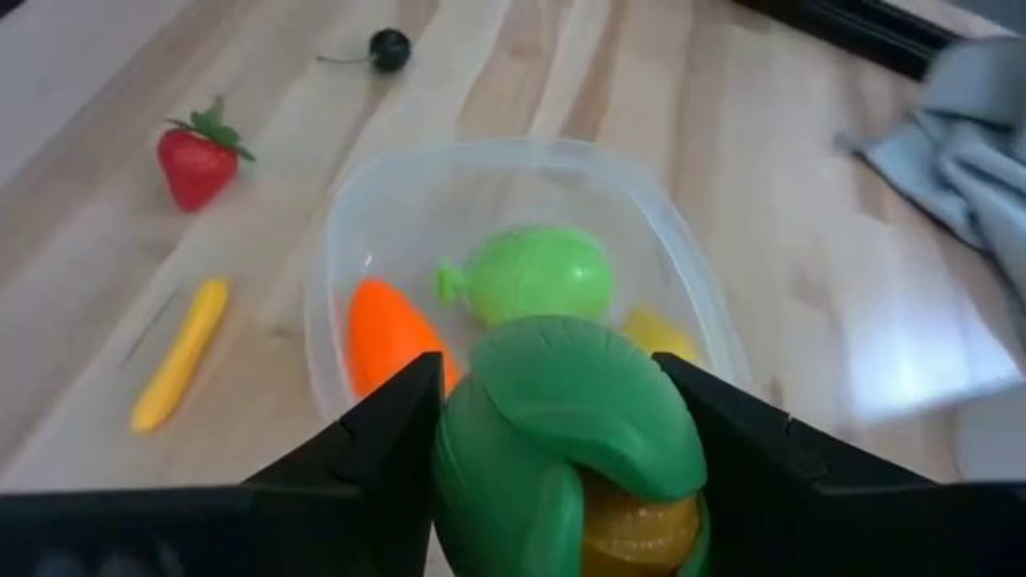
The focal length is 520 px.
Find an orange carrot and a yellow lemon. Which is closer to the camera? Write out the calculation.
Orange carrot: at (393, 335), depth ~ 19.7 cm
Yellow lemon: at (658, 335), depth ~ 22.8 cm
Comparison: 19.7 < 22.8
Closer to the camera: orange carrot
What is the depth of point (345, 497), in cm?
5.4
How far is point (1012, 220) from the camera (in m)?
0.371
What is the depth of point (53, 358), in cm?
20.0
